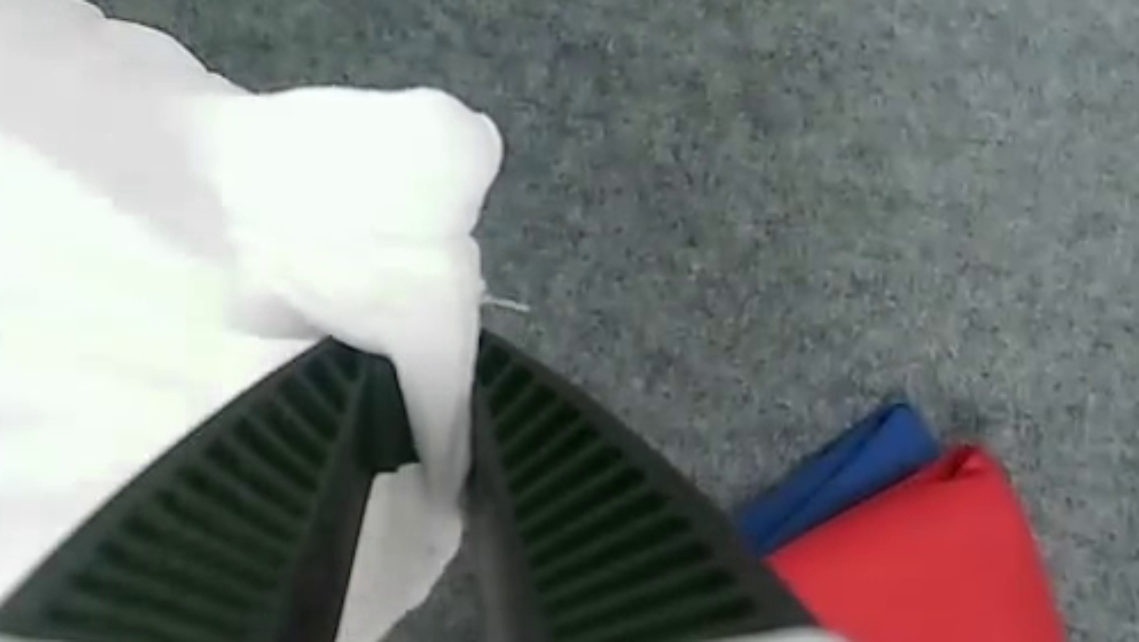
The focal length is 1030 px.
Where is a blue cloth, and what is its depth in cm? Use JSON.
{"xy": [888, 443], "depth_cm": 31.8}
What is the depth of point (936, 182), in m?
0.34
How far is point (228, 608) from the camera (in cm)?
8.4
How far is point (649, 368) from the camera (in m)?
0.31
